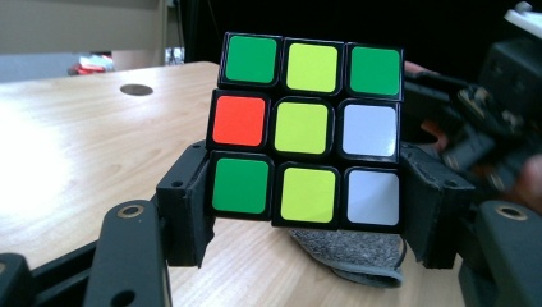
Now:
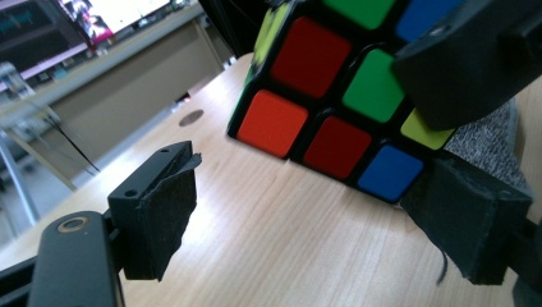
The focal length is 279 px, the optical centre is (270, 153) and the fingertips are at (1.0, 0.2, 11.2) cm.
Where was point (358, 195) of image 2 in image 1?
[284, 238]
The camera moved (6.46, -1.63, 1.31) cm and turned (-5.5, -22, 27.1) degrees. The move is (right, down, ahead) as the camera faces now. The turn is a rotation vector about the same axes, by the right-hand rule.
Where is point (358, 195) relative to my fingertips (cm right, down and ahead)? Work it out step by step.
Match in image 1: (284, 238)
Lens distortion: small
Without the rotation = (284, 238) rotated by (5.5, 22, -27.1) degrees = (430, 175)
Shift in x = 430 - 358 = 72 px
Pixels from centre = 430 - 270 = 160 px
Depth = (focal length * move right - pixels from centre * move ahead) / shift = (279 * 6.46 - 160 * 1.31) / 72 = (1802.34 - 209.6) / 72 = 1592.74 / 72 = 22.1 cm
Right of the camera = (x - centre x) * depth / focal length = (358 - 270) * 22.1 / 279 = 7.0 cm
Down from the camera = (y - centre y) * depth / focal length = (195 - 153) * 22.1 / 279 = 3.3 cm
Offset = (right, down, depth) - fingertips = (7.0, 3.3, 22.1) - (1.0, 0.2, 11.2) = (6.0, 3.1, 10.9) cm
Would closing now pinch that exact spot? no
